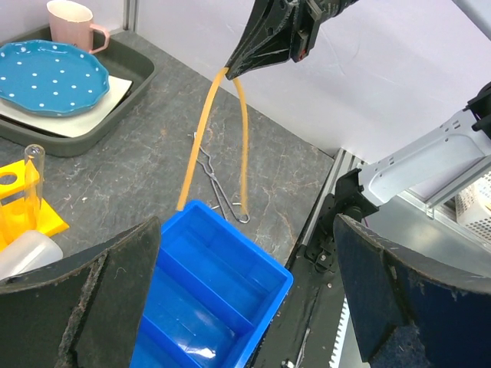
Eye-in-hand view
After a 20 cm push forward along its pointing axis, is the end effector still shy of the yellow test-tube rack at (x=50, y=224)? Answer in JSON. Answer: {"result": false}
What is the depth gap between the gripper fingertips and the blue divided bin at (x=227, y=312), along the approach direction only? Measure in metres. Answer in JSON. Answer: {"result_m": 0.052}
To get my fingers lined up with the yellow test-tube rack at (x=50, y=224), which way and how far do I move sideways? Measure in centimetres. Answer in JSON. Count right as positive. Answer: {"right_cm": -29.5}
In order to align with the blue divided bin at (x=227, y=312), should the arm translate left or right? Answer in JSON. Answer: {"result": "left"}
